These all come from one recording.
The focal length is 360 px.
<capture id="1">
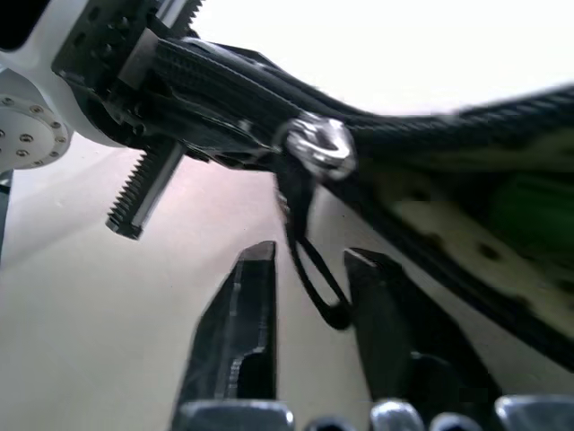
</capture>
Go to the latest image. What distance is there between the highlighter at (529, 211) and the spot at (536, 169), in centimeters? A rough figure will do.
1 cm
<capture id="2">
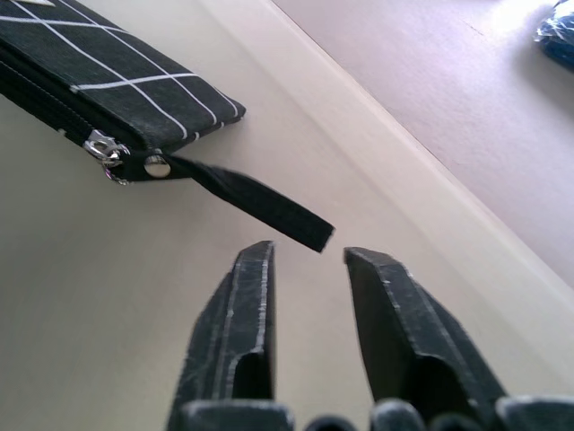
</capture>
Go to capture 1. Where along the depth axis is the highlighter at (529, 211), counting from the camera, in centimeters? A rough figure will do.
8 cm
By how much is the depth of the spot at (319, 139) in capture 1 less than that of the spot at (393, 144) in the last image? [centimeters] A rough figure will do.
17 cm
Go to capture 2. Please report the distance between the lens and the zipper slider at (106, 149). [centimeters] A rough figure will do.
12 cm
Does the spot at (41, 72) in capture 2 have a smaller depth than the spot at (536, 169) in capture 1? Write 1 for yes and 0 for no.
0
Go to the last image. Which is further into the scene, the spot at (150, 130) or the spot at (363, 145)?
the spot at (363, 145)
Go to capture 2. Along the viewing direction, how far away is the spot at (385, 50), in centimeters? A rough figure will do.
29 cm
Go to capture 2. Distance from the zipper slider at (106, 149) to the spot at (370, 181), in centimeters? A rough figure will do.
16 cm
